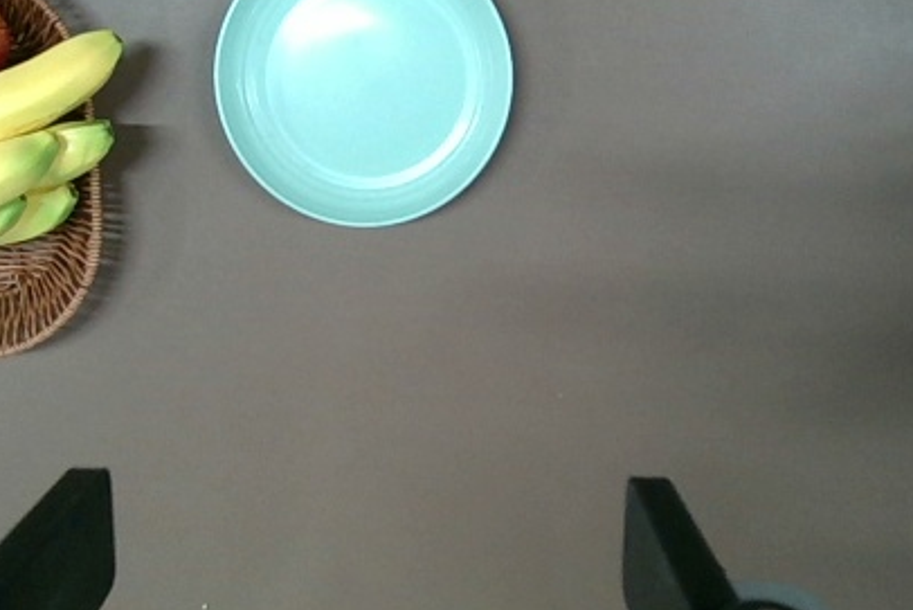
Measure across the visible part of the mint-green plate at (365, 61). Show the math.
Physical span ~ 19.7 cm
Opposite edges: (214, 76), (511, 76)
Apparent span = 511 - 214 = 297 px
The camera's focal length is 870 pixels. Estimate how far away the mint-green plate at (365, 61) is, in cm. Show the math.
Distance from the camera = focal length * physical span / apparent span = 870 * 19.7 / 297 = 57.7 cm
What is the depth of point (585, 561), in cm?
66.0
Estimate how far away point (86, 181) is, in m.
0.591
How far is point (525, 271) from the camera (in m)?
0.622
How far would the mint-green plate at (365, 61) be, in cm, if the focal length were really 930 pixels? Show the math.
Distance from the camera = focal length * physical span / apparent span = 930 * 19.7 / 297 = 61.7 cm
